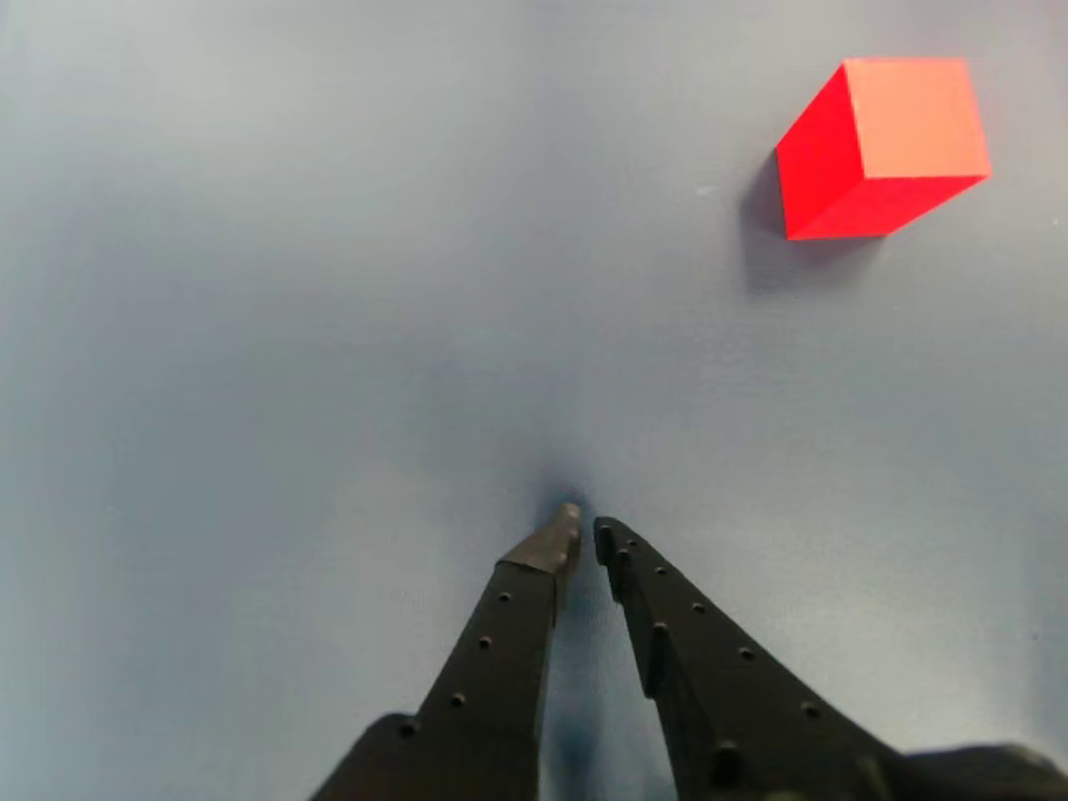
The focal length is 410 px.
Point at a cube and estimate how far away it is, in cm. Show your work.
Pixel: (888, 142)
Opposite edges: (870, 60), (891, 230)
Size in pixels = √((891 - 870)² + (230 - 60)²) = 171 px
True size ≈ 4.4 cm
Depth = focal length × true size / size in pixels = 410 × 4.4 / 171 = 10.5 cm
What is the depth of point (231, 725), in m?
0.120
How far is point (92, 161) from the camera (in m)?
0.141
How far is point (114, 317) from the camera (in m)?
0.134
